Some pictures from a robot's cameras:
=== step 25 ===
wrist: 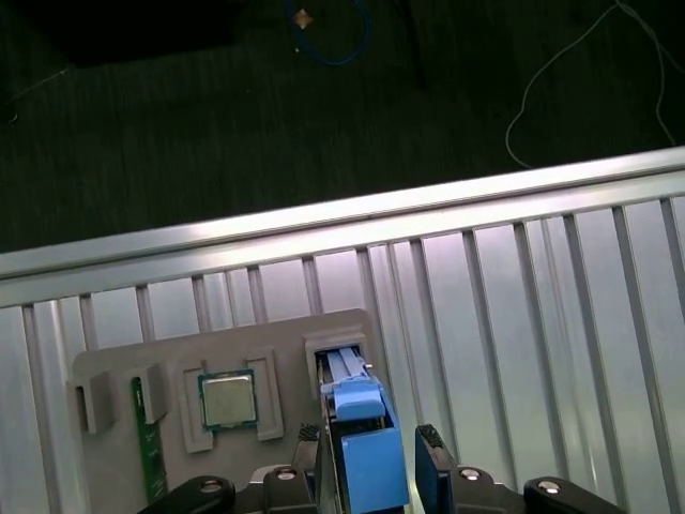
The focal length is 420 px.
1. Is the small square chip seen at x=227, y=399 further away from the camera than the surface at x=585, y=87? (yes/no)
no
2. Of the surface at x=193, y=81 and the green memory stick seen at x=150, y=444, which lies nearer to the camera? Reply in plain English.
In the comparison between the surface at x=193, y=81 and the green memory stick seen at x=150, y=444, the closer to the camera is the green memory stick seen at x=150, y=444.
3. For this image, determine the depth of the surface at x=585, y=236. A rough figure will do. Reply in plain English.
The estimated depth of the surface at x=585, y=236 from the camera is 32 cm.
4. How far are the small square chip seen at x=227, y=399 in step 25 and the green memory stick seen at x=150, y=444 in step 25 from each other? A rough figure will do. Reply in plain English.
As the crow flies, the small square chip seen at x=227, y=399 in step 25 to the green memory stick seen at x=150, y=444 in step 25 is 5 cm.
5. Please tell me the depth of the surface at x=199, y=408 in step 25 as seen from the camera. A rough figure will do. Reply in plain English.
The camera is separated from the surface at x=199, y=408 in step 25 by 28 cm.
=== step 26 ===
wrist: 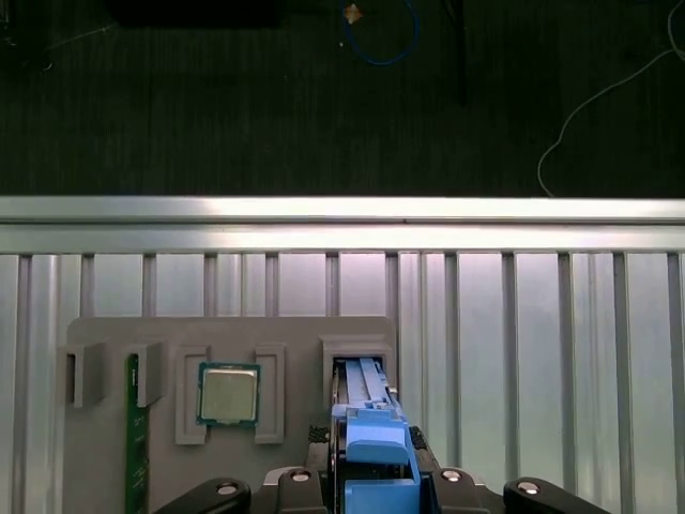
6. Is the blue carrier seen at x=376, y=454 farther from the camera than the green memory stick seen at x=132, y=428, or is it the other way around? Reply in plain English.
Between the blue carrier seen at x=376, y=454 and the green memory stick seen at x=132, y=428, the one lying at greater depth is the green memory stick.
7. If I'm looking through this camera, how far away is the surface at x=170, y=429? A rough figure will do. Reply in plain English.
Judging by eye, the surface at x=170, y=429 is 26 cm from the camera.
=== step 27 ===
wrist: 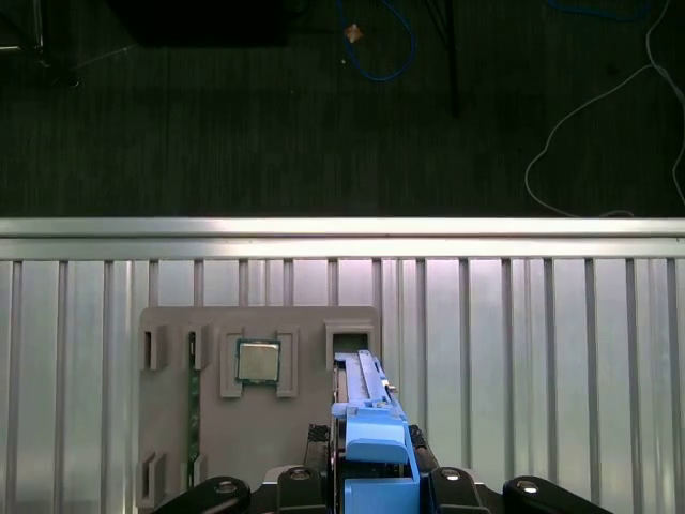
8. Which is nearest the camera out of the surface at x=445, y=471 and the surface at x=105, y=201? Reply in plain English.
Between the surface at x=445, y=471 and the surface at x=105, y=201, the one more in the foreground is the surface at x=445, y=471.
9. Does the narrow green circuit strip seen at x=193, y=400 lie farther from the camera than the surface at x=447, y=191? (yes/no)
no
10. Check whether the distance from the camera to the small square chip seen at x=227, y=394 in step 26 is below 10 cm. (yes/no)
no
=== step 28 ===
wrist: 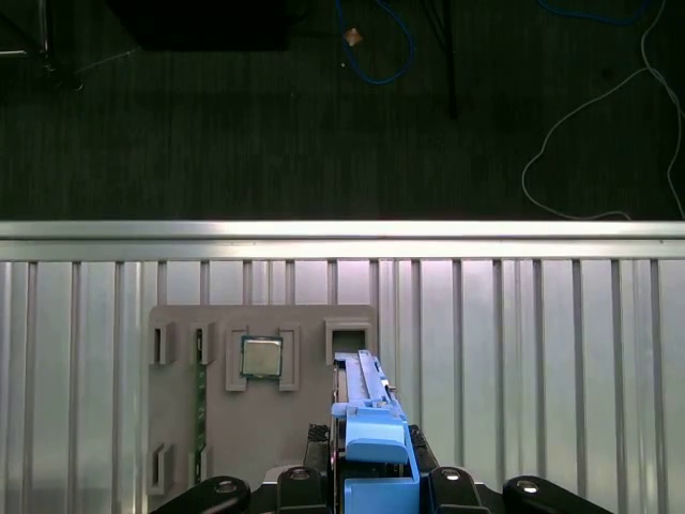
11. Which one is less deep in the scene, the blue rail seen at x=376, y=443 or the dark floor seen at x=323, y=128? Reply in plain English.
Checking the blue rail seen at x=376, y=443 against the dark floor seen at x=323, y=128, the one with less depth is the blue rail.
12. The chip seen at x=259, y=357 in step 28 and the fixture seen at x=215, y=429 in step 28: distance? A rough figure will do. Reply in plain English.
The distance from the chip seen at x=259, y=357 in step 28 to the fixture seen at x=215, y=429 in step 28 is 8 cm.
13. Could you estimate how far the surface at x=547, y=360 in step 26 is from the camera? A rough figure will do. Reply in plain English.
The distance between the camera and the surface at x=547, y=360 in step 26 comes out to 28 cm.
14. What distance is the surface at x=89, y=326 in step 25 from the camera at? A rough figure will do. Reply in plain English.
Measured from the camera, the surface at x=89, y=326 in step 25 is 29 cm away.
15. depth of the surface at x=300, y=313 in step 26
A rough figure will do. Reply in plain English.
Seen from the camera, the surface at x=300, y=313 in step 26 lies at a depth of 28 cm.
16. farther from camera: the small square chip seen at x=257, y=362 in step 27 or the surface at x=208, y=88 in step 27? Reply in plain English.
Out of the small square chip seen at x=257, y=362 in step 27 and the surface at x=208, y=88 in step 27, the one further from the camera is the surface at x=208, y=88 in step 27.
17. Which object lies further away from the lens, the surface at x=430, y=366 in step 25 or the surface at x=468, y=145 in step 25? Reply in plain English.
Of the surface at x=430, y=366 in step 25 and the surface at x=468, y=145 in step 25, the one with the larger depth is the surface at x=468, y=145 in step 25.
